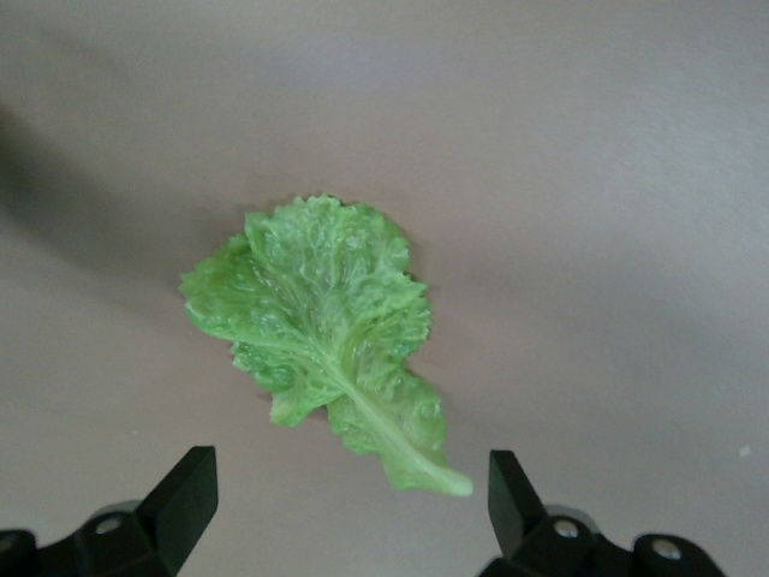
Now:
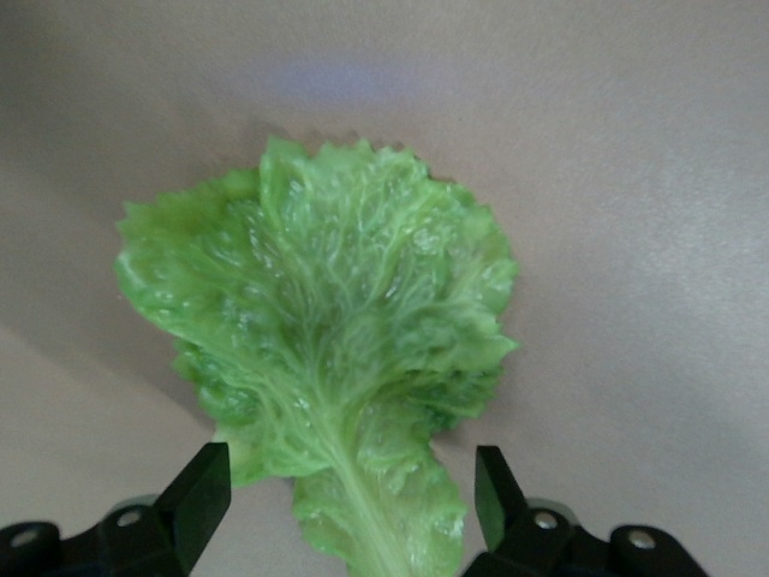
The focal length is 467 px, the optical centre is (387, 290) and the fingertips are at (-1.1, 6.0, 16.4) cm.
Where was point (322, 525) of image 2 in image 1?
[351, 433]
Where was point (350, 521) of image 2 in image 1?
[365, 422]
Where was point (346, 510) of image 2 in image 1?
[361, 416]
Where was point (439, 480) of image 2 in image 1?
[416, 385]
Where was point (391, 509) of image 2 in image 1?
[388, 408]
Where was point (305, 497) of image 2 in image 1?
[336, 417]
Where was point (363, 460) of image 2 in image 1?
[361, 382]
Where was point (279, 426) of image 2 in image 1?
[306, 379]
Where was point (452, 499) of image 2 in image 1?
[427, 394]
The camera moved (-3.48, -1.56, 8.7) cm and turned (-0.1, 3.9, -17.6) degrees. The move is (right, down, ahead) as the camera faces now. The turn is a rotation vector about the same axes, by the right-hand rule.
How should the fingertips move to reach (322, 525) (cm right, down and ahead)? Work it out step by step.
Match in image 1: (351, 433)
Lens distortion: small
Without the rotation = (351, 433) rotated by (0.1, -3.9, 17.6) degrees = (277, 411)
Shift in y = 411 - 525 = -114 px
Pixels from centre = 411 - 290 = 121 px
Depth = (focal length * move down - pixels from centre * move ahead) / shift = (467 * (-1.56) - 121 * 8.7) / (-114) = (-728.52 - 1052.7) / (-114) = -1781.22 / (-114) = 15.6 cm
Right of the camera = (x - centre x) * depth / focal length = (322 - 387) * 15.6 / 467 = -2.2 cm
Down from the camera = (y - centre y) * depth / focal length = (525 - 290) * 15.6 / 467 = 7.9 cm
From the fingertips = (right, down, depth) - fingertips = (-2.2, 7.9, 15.6) - (-1.1, 6.0, 16.4) = (-1.1, 1.9, -0.8) cm
Is that point where the fingertips would close? no
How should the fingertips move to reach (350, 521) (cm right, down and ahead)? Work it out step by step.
Match in image 1: (365, 422)
Lens distortion: small
Without the rotation = (365, 422) rotated by (0.1, -3.9, 17.6) degrees = (294, 404)
Shift in y = 404 - 521 = -117 px
Pixels from centre = 404 - 290 = 114 px
Depth = (focal length * move down - pixels from centre * move ahead) / shift = (467 * (-1.56) - 114 * 8.7) / (-117) = (-728.52 - 991.8) / (-117) = -1720.32 / (-117) = 14.7 cm
Right of the camera = (x - centre x) * depth / focal length = (350 - 387) * 14.7 / 467 = -1.2 cm
Down from the camera = (y - centre y) * depth / focal length = (521 - 290) * 14.7 / 467 = 7.3 cm
From the fingertips = (right, down, depth) - fingertips = (-1.2, 7.3, 14.7) - (-1.1, 6.0, 16.4) = (-0.1, 1.3, -1.7) cm
Is that point where the fingertips would close? maybe
